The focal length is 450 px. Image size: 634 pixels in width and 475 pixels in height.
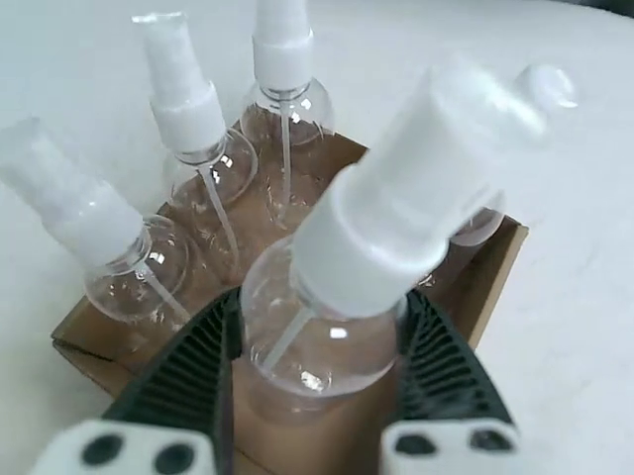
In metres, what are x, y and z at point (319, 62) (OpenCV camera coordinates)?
(-0.005, -0.135, 0.344)

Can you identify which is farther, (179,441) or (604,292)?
(604,292)

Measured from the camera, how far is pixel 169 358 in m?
0.097

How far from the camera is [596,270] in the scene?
0.834 ft

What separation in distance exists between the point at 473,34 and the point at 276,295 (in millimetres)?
325

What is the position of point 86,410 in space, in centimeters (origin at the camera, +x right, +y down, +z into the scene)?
(-12.2, 8.8, 22.9)

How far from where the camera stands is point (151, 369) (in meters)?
0.093

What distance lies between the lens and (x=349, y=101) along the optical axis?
325mm

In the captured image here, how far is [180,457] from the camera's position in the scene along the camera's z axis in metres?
0.072

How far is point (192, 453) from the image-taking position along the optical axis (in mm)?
73

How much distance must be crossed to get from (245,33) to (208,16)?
0.126 feet

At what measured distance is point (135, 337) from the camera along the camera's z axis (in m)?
0.238

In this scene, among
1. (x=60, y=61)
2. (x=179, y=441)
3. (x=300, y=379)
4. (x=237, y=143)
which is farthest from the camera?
(x=60, y=61)

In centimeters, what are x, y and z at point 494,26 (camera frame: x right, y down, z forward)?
(13.7, -17.2, 36.3)

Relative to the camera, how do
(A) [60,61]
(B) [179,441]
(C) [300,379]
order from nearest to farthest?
(B) [179,441] → (C) [300,379] → (A) [60,61]

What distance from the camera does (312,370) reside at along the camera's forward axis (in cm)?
12.2

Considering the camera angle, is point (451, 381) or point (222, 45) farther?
point (222, 45)

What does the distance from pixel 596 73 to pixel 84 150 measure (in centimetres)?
36.8

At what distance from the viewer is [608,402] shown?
0.739 feet

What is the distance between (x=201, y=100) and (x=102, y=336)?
0.436 ft

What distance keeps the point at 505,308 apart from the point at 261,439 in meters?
0.147

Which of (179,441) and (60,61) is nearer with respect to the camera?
(179,441)

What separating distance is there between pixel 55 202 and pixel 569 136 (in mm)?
299
